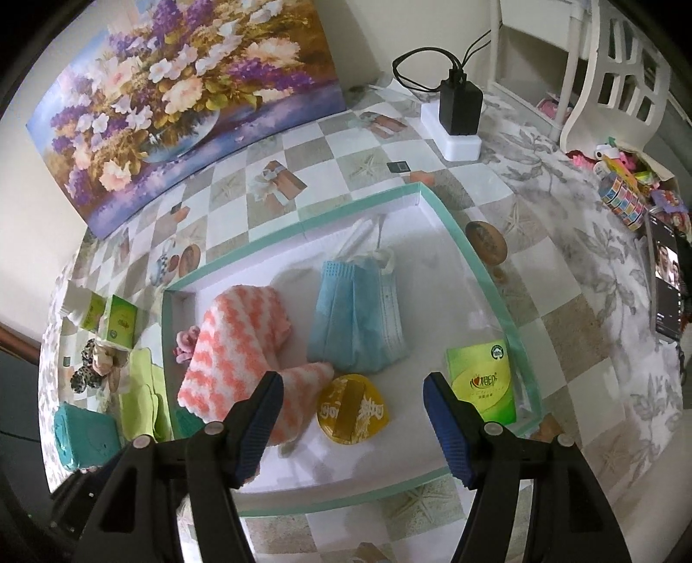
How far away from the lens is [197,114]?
297mm

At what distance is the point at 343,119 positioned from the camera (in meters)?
0.345

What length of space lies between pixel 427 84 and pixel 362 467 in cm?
59.9

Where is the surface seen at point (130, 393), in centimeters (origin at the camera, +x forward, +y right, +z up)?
(23.3, -27.5, -11.0)

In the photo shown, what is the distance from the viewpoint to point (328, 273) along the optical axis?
19.9cm

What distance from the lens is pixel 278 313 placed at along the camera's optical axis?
0.730ft

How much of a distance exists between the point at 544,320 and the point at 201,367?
29.5 centimetres

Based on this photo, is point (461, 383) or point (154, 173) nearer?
point (461, 383)

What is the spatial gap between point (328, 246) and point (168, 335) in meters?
0.189

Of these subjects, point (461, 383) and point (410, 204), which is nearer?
point (461, 383)

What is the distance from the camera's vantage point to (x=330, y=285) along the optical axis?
0.652 feet

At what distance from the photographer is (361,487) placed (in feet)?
0.561

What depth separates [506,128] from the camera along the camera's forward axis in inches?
11.74

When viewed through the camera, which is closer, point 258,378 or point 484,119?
point 258,378

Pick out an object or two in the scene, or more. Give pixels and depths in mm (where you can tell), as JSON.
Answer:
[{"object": "pink-and-white zigzag cloth", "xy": [234, 342], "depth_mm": 150}, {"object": "charger", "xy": [459, 113], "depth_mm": 224}, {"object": "white chair", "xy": [614, 74]}, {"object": "flower painting", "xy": [182, 104]}, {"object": "yellow round pouch", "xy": [353, 409], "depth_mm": 179}, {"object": "phone", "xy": [666, 286]}]

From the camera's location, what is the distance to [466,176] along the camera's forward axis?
0.879ft

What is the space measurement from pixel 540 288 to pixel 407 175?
191 millimetres

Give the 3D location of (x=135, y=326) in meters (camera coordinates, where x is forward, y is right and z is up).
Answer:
(0.274, -0.294, -0.029)
